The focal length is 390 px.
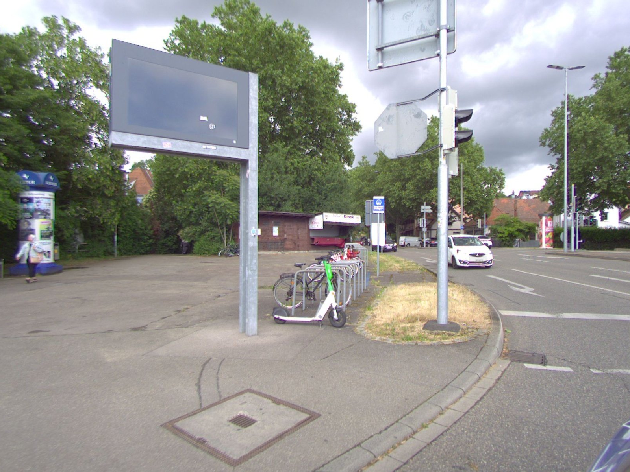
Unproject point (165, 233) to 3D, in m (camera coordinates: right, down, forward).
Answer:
(-13.16, -0.23, 34.57)

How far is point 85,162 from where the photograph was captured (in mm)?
20600

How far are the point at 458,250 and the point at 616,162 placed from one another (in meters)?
30.1

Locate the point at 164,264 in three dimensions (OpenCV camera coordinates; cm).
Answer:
(-768, 139, 2019)

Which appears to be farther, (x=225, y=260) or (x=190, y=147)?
(x=225, y=260)

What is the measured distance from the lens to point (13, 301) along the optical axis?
897 centimetres

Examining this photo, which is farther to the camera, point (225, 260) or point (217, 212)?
point (217, 212)

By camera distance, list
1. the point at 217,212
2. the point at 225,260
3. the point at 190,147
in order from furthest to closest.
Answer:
the point at 217,212 → the point at 225,260 → the point at 190,147

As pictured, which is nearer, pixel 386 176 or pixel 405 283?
pixel 405 283

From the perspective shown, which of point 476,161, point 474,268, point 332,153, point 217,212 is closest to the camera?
point 474,268

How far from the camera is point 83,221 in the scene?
26.0 meters

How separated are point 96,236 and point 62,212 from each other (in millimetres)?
4916

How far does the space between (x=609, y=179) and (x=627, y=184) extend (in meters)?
1.42

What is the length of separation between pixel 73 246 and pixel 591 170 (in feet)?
150

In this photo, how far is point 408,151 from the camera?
6.42 meters

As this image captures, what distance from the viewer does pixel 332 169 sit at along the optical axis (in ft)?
109

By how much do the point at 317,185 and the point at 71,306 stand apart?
26.5m

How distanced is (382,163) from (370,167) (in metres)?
3.43

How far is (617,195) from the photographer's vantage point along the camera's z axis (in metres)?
41.9

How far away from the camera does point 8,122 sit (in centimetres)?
1724

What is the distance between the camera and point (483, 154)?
58.3 meters

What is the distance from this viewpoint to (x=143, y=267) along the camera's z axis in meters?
18.6

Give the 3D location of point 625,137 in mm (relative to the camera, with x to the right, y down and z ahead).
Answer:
(27385, -8404, 33937)
